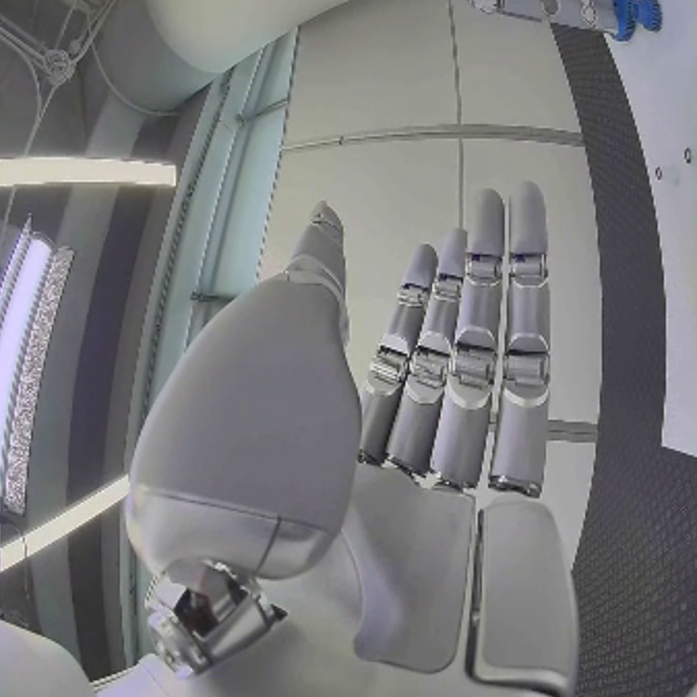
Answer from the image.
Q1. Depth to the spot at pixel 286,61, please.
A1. Approximately 1575 millimetres

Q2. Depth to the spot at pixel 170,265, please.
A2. Approximately 1567 millimetres

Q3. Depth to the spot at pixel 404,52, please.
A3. Approximately 1064 millimetres

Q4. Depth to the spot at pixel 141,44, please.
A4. Approximately 893 millimetres

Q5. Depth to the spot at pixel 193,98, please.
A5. Approximately 1467 millimetres

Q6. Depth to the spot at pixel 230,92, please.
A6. Approximately 1569 millimetres

